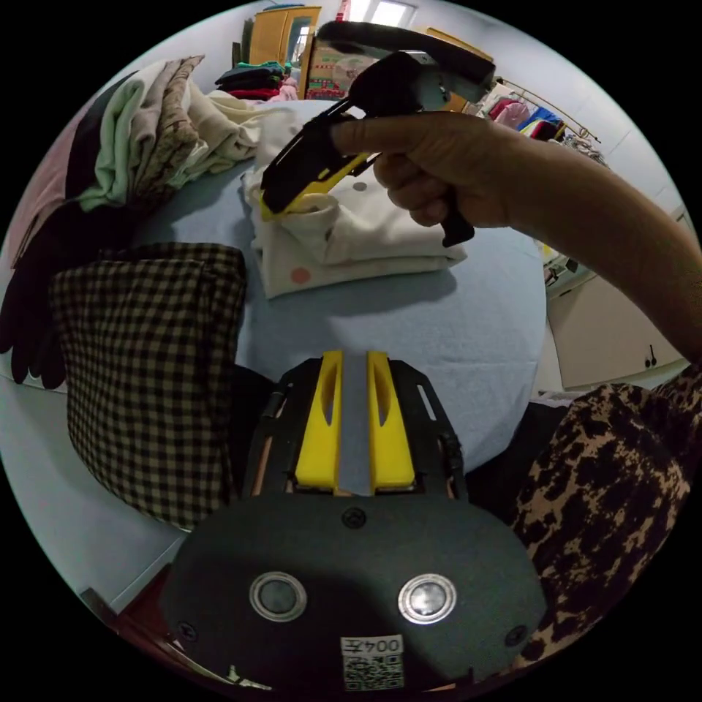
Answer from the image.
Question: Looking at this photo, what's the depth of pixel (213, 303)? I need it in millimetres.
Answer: About 178 mm from the camera.

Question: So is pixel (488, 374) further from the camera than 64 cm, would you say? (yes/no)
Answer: no

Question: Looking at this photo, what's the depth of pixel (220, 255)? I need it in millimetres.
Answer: The depth is 190 mm.

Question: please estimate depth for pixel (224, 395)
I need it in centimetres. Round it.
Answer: About 18 cm.

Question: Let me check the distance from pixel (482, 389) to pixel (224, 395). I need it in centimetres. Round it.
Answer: Around 33 cm.

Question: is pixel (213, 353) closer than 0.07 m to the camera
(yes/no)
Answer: no

